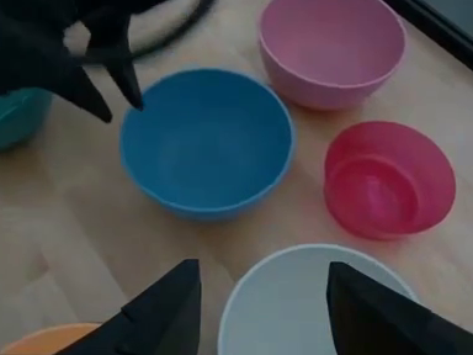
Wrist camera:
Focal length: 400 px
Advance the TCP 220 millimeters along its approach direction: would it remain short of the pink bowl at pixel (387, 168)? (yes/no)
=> Yes
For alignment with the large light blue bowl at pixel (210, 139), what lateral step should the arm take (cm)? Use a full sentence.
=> The off-center distance of the large light blue bowl at pixel (210, 139) from the gripper centerline is 2.4 centimeters left.
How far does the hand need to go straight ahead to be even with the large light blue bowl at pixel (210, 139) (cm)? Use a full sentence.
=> To be level with the large light blue bowl at pixel (210, 139), the gripper must still advance 31.6 centimeters.
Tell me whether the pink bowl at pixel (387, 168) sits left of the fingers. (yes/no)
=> No
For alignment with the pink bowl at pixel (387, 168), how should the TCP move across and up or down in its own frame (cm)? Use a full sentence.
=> It's 16.0 centimeters right and 4.8 centimeters down in the gripper's frame.
